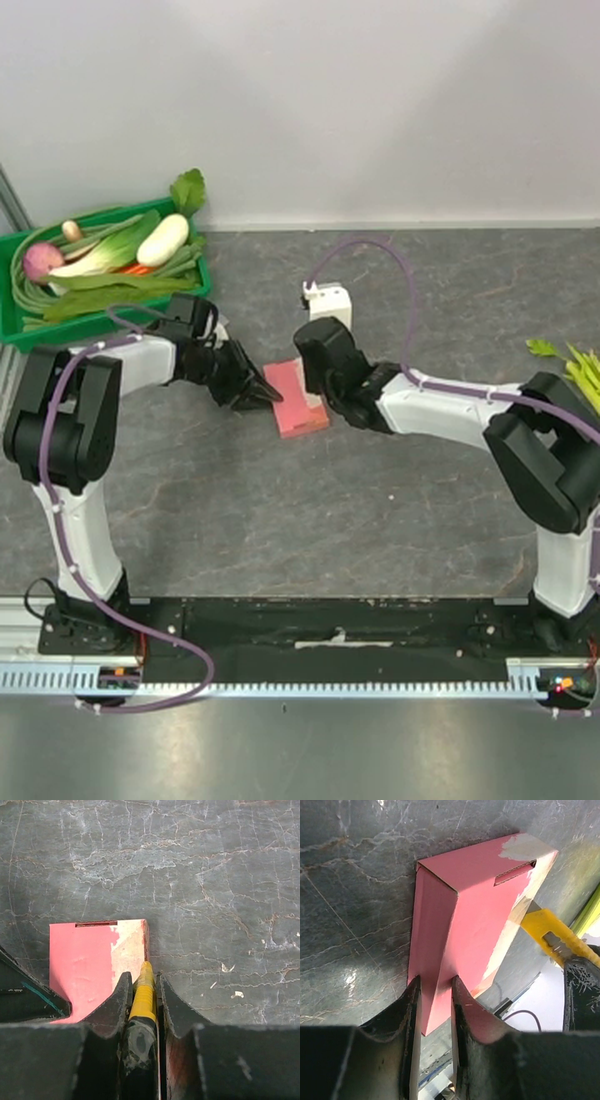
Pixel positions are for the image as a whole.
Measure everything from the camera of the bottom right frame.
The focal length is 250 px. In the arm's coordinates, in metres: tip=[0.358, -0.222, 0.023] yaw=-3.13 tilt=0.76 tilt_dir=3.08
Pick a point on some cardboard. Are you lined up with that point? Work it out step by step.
Cardboard: pixel (467, 912)
Where the gripper would land if it went straight down: (435, 982)
Error right in the image ≈ 0.012 m
Error up in the image ≈ 0.057 m
Image right, in the arm's axes = (cos(yaw), sin(yaw)) = (cos(-3.13), sin(-3.13)) = (-1.000, -0.012)
Image up, in the arm's axes = (-sin(yaw), cos(yaw)) = (0.012, -1.000)
Move = error right × image right + error up × image up = 0.012 × (-1.000, -0.012) + 0.057 × (0.012, -1.000) = (-0.011, -0.057) m
New position = tip + move = (0.358, -0.222) + (-0.011, -0.057) = (0.347, -0.279) m
Distance to move = √((-0.011)² + (-0.057)²) = 0.058 m
Lined up (within 0.02 m)? 0.058 ≥ 0.02, so no
